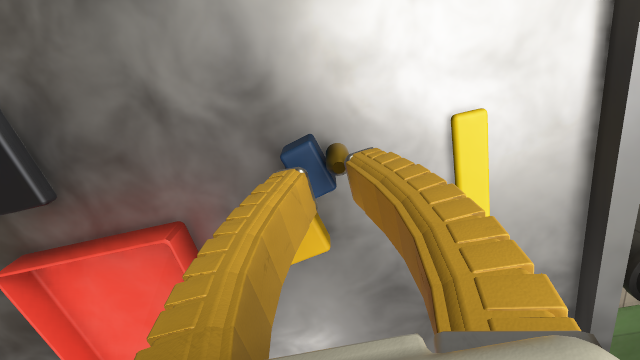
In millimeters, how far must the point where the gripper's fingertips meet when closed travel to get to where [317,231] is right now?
70

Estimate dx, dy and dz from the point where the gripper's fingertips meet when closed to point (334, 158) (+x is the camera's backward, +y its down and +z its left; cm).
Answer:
(-2.1, -1.6, -0.3)

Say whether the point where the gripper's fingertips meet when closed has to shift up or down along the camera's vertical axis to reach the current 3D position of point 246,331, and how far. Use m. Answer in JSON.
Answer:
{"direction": "down", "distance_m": 0.039}

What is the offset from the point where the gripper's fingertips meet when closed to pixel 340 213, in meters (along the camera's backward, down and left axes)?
(-0.076, 0.024, -0.011)

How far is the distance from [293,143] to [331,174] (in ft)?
0.112

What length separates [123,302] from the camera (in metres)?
0.279

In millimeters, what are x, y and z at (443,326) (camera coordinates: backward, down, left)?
(-62, 30, -25)

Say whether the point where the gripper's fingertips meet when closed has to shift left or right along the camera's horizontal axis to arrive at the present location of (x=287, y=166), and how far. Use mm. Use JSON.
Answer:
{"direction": "left", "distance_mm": 28}

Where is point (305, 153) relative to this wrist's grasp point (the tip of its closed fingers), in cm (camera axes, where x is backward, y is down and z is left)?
(-3.2, -2.0, 1.5)

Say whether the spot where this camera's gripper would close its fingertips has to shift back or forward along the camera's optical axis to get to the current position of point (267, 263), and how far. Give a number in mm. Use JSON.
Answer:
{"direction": "back", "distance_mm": 55}

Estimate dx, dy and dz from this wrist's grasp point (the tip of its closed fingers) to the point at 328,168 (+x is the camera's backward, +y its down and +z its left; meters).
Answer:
(-0.025, -0.010, 0.000)

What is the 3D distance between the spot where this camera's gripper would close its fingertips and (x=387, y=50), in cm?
9.7

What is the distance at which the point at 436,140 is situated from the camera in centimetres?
21.9

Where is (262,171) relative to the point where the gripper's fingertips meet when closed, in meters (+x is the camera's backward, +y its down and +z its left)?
(-0.061, -0.009, 0.049)

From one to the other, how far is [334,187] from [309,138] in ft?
0.124

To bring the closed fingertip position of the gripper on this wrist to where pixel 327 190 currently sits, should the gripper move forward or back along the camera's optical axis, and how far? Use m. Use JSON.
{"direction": "forward", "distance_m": 0.043}

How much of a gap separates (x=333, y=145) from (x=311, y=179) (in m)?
0.027

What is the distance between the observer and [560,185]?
23.3 centimetres

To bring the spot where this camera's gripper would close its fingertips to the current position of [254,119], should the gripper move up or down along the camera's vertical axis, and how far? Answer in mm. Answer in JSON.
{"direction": "up", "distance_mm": 45}

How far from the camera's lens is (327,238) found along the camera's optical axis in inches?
9.30
